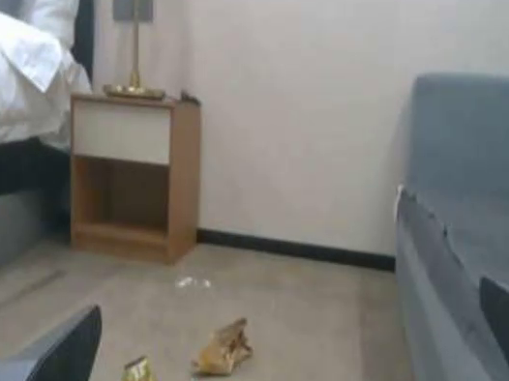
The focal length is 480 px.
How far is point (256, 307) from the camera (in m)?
1.457
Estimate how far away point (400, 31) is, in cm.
177.9
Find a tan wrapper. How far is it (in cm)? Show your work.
Location: (226, 350)
Endpoints: (212, 336), (237, 365)
Size in the image = sqrt((237 - 212)**2 + (365 - 336)**2) = 38 px
Physical size ~ 8.6 cm
Depth = focal length * physical size / size in the image = 480 * 8.6 / 38 = 108.6 cm
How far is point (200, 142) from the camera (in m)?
1.971
